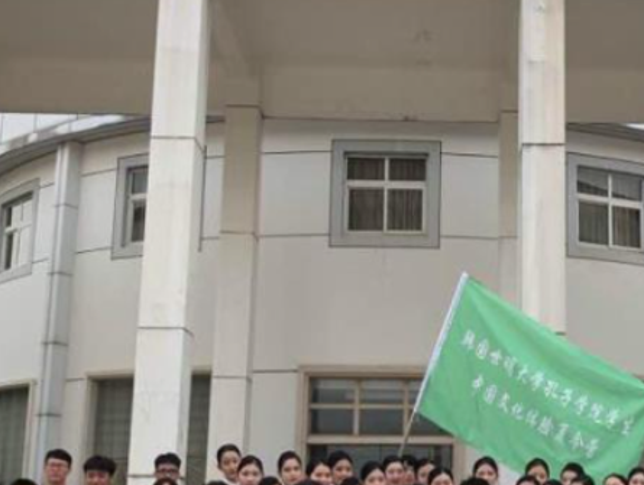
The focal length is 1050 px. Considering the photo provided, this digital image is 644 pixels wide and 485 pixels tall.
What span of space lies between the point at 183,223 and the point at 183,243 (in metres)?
0.18

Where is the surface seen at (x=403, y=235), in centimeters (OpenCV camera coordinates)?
(104, -9, 1342)

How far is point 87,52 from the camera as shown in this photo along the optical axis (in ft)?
39.7

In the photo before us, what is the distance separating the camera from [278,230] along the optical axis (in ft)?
44.6

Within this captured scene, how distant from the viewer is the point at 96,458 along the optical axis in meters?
6.10

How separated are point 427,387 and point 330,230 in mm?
6570

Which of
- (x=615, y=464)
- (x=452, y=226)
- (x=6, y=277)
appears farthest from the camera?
(x=6, y=277)

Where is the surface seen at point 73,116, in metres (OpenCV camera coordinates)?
(-3.26, -1.64, 14.56)

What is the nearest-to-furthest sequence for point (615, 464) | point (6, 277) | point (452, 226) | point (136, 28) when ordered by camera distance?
point (615, 464) → point (136, 28) → point (452, 226) → point (6, 277)

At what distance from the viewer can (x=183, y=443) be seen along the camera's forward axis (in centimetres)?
873

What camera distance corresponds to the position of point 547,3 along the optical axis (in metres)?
9.14

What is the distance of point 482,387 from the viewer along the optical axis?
716 cm

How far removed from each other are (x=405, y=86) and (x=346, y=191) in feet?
6.71

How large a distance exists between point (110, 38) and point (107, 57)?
0.60m

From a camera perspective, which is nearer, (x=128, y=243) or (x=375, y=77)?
(x=375, y=77)

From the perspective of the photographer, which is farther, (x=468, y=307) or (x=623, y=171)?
(x=623, y=171)

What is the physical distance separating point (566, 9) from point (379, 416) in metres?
5.51

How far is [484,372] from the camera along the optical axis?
7194mm

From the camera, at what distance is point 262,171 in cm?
1381

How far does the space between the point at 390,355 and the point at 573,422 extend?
19.6ft

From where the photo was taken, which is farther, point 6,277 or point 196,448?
point 6,277

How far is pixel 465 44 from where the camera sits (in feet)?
36.3

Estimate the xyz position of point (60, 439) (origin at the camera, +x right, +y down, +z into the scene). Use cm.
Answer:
(-353, 268, 1459)
